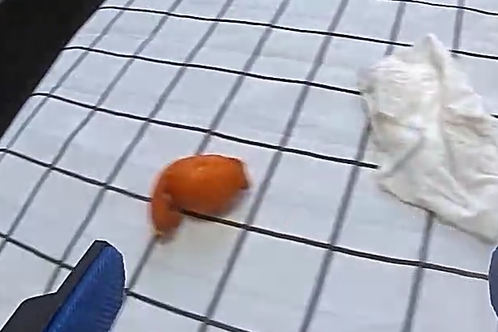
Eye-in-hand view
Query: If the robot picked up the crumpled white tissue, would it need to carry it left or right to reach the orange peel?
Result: Left
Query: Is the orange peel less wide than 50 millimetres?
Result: Yep
